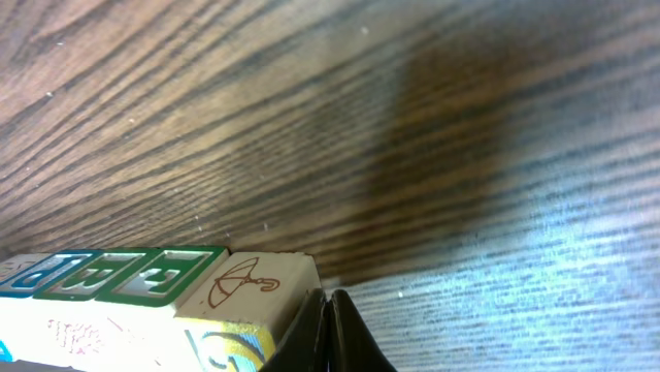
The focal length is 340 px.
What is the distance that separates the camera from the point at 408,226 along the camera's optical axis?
9.0 centimetres

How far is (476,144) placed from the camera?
0.252 feet

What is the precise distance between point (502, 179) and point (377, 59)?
1.59 inches

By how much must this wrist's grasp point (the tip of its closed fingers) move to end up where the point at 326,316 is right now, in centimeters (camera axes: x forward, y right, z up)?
(-1.5, 0.0, 0.3)

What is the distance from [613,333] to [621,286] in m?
0.014

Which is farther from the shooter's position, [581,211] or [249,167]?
[249,167]

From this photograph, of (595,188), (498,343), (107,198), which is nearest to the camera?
(595,188)

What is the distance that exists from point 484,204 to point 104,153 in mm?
120

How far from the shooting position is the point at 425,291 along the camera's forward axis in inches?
3.79

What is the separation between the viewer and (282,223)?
10.2cm

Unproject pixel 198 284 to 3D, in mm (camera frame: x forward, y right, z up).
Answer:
(98, -38, -30)

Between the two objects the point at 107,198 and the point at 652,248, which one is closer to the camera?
the point at 652,248

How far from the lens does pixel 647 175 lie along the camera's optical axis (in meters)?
0.069

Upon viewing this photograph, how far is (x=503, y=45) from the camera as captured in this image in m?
0.068

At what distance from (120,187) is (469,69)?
11.7cm

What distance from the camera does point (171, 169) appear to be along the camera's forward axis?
0.352 feet

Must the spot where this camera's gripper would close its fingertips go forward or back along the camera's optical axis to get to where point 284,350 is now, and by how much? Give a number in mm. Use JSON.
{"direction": "back", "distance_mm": 34}

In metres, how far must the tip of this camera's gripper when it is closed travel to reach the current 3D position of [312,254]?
0.016

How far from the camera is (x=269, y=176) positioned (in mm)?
97

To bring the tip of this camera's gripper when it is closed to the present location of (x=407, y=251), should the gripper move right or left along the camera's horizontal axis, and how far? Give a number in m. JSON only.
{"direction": "right", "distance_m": 0.023}

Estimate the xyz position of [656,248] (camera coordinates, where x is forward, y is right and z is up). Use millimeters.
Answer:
(74, 74, -14)

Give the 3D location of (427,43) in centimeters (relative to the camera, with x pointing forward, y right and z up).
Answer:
(7.2, 2.2, 3.0)

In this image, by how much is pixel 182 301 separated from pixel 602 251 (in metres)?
0.107

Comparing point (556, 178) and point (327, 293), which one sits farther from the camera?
point (327, 293)

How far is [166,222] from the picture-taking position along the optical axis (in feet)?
0.384

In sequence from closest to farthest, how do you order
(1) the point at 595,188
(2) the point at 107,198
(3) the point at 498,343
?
(1) the point at 595,188 → (3) the point at 498,343 → (2) the point at 107,198

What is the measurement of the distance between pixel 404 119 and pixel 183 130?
0.213ft
